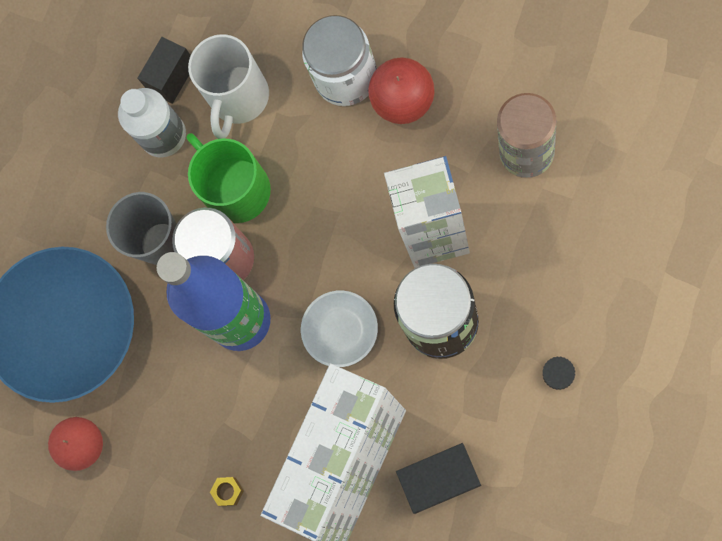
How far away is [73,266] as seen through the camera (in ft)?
5.10

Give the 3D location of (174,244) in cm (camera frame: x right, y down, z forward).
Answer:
(-21.3, -2.9, 145.3)

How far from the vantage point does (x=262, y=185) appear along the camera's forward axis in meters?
1.52

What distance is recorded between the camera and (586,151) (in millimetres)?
1525

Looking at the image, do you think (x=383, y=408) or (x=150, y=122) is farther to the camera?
(x=150, y=122)

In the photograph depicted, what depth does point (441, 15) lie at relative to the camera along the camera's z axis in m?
1.59

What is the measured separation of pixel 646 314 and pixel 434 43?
1.392 ft

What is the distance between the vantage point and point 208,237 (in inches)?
57.03

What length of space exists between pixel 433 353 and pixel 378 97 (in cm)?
31.2

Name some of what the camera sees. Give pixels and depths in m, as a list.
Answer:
- nut [218,487]: 1.483 m
- box [427,211]: 1.336 m

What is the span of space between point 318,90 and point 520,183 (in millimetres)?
273

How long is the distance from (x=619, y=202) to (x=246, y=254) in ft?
1.47

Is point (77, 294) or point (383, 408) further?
point (77, 294)

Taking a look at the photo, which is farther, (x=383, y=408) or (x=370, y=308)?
(x=370, y=308)

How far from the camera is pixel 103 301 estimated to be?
1.56 meters

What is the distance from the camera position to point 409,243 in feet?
4.60

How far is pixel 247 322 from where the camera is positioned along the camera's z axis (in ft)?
4.70

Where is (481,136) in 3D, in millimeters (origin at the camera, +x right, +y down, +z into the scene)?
(146, -164, 1546)
